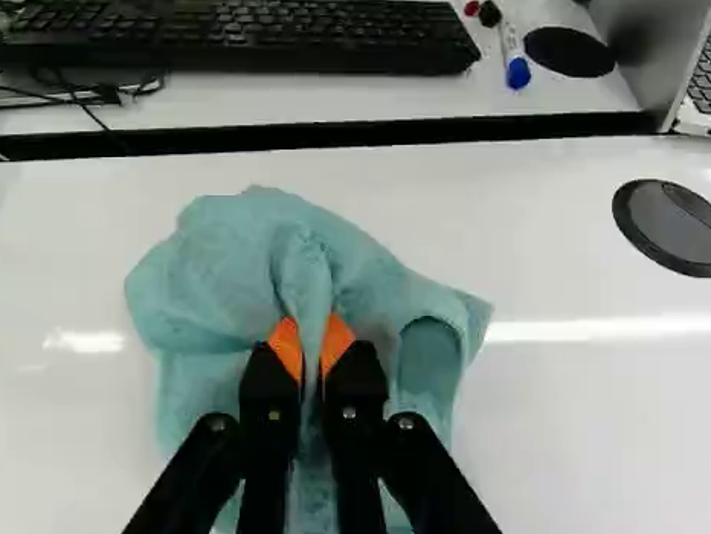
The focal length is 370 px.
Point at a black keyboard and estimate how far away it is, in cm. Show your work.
Position in the image: (75, 29)
Edges: (8, 28), (470, 37)
Size in the image = sqrt((470 - 8)^2 + (37 - 28)^2) = 462 px
True size: about 42.3 cm
Depth = focal length * true size / size in the image = 370 * 42.3 / 462 = 33.9 cm
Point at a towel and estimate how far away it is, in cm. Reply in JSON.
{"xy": [252, 258], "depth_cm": 18.5}
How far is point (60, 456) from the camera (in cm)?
18.5
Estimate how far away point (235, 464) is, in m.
0.12
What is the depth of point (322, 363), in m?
0.14
